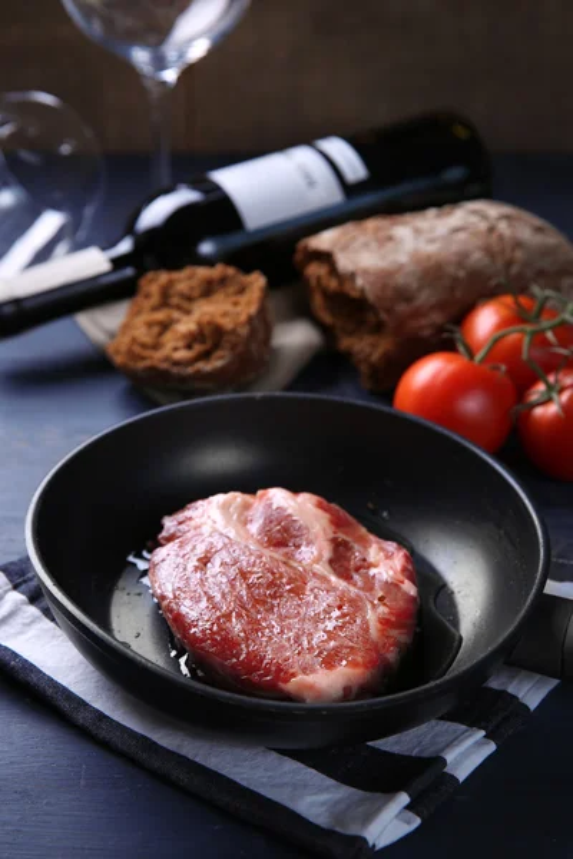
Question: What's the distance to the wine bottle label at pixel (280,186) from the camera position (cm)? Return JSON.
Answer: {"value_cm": 111.6}

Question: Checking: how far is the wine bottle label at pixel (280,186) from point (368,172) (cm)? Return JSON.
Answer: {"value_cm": 7.8}

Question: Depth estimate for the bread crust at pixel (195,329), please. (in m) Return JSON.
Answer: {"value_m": 1.039}

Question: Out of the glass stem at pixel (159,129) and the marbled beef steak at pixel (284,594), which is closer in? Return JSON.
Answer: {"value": "marbled beef steak"}

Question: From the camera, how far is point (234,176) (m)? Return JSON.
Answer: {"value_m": 1.117}

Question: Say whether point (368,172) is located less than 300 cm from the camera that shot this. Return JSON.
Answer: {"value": true}

